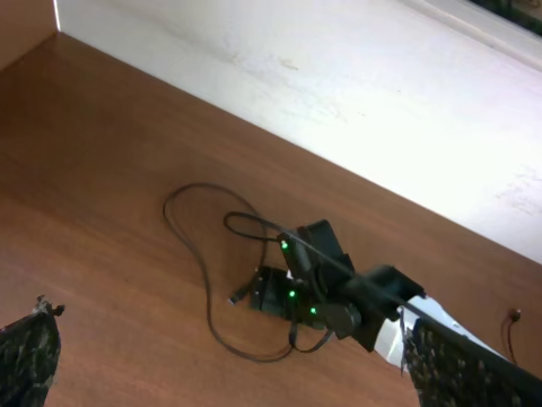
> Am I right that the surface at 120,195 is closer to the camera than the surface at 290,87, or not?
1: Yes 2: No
1
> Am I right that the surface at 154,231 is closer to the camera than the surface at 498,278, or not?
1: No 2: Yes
2
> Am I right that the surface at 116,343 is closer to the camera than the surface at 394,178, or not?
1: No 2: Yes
2
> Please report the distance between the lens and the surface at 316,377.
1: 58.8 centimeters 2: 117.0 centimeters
1
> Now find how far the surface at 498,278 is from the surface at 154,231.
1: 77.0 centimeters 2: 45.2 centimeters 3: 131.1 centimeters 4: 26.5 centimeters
1
